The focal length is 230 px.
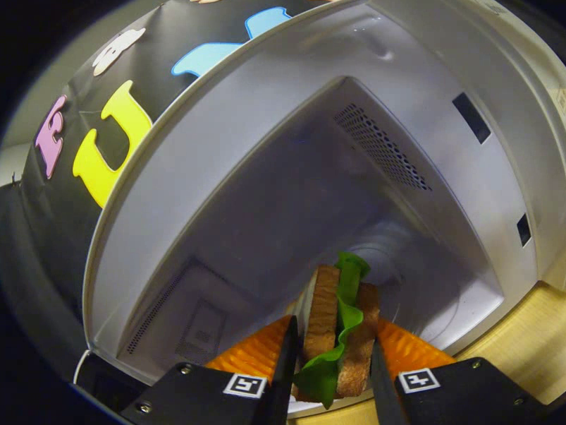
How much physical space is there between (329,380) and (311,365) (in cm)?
1.4

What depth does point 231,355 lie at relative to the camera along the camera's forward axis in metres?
0.087

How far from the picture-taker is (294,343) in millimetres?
104

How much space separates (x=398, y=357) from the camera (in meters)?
0.072

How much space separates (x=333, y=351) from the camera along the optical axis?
89 millimetres

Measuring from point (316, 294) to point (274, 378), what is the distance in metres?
0.057

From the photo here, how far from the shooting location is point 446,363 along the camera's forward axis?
0.058m

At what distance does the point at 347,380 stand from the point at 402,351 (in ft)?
0.108

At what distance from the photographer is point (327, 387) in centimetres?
7.8

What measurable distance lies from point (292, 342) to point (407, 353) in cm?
6.0

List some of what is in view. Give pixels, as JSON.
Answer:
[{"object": "white microwave oven", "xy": [505, 105]}]

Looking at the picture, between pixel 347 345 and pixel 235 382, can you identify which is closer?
pixel 235 382

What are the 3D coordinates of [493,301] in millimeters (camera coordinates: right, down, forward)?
(141, 69, 93)

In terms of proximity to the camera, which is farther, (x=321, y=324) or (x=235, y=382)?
(x=321, y=324)

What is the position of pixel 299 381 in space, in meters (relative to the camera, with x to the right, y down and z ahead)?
(0.003, 0.093, 0.082)

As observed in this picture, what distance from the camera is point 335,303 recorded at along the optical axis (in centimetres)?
10.9

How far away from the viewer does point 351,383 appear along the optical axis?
78 mm
